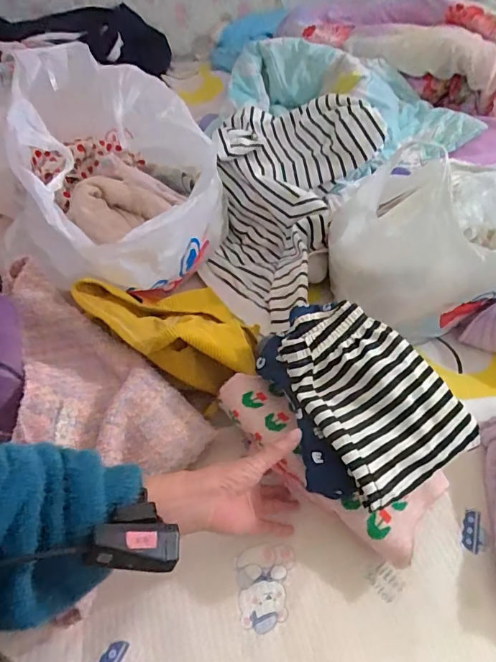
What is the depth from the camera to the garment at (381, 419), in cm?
52.9
